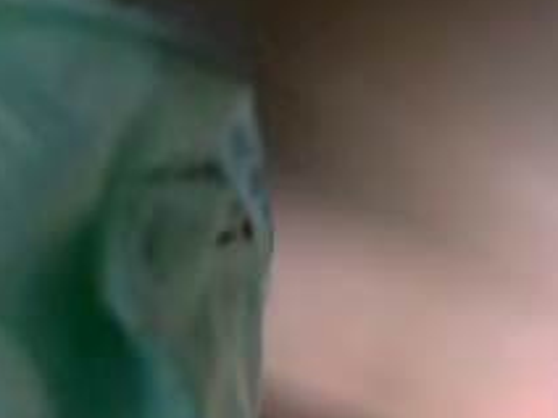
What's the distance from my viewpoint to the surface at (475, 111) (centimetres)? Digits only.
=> 7.1
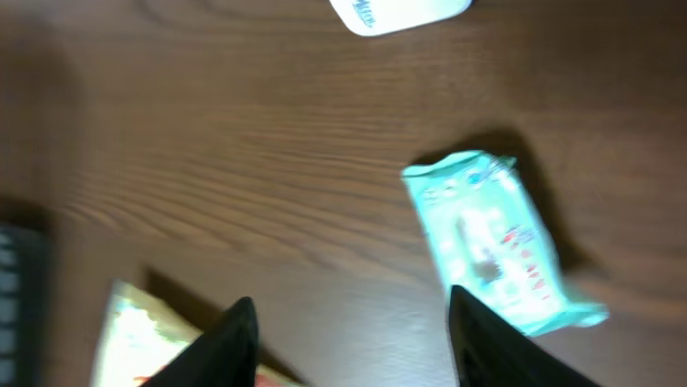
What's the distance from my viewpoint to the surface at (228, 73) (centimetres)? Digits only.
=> 33.8
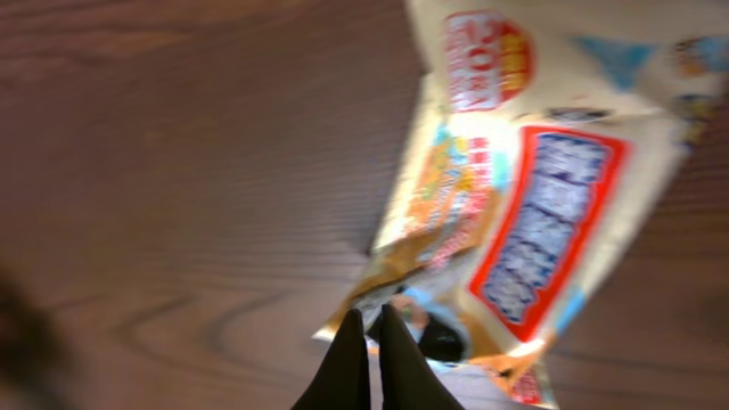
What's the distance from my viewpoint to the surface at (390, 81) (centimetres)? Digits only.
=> 20.4
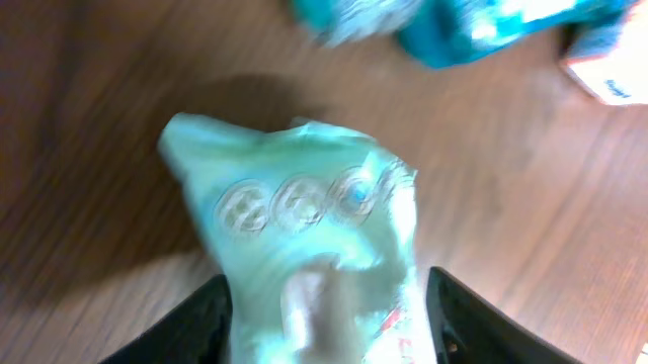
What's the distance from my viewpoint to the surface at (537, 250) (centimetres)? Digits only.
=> 20.3
